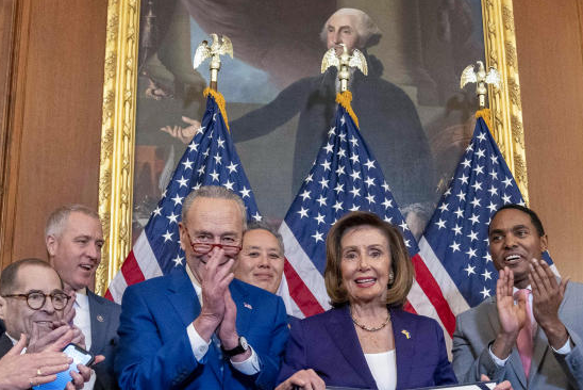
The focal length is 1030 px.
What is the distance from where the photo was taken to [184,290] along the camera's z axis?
3.01 meters

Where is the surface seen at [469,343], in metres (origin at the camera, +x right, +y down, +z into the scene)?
(0.59, 0.49, 3.37)

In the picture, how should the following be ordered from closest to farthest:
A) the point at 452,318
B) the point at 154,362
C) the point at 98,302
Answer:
the point at 154,362, the point at 98,302, the point at 452,318

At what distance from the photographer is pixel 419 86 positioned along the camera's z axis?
5352 millimetres

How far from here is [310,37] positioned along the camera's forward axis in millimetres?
5406

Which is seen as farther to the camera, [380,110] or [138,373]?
[380,110]

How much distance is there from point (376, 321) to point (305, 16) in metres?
2.72

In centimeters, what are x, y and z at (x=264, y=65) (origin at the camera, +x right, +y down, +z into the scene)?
(-14, -66, 532)

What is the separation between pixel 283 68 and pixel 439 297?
4.73ft

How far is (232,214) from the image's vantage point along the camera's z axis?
2919mm

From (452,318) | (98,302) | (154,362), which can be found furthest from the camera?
(452,318)

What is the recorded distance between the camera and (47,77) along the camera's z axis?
5200mm

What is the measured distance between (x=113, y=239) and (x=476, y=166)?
180cm

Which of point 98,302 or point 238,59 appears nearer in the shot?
point 98,302

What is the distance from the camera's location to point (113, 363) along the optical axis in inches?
119

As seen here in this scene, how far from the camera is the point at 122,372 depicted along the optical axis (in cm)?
286

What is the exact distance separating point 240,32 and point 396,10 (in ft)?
2.74

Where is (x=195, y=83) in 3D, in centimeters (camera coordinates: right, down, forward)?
(-48, -55, 522)

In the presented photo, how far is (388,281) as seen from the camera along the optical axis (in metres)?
3.15

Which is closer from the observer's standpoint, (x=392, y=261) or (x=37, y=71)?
(x=392, y=261)

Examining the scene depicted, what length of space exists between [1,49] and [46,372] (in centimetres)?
318

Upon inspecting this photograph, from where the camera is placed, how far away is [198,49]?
17.1 ft

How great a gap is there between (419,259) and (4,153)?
81.1 inches
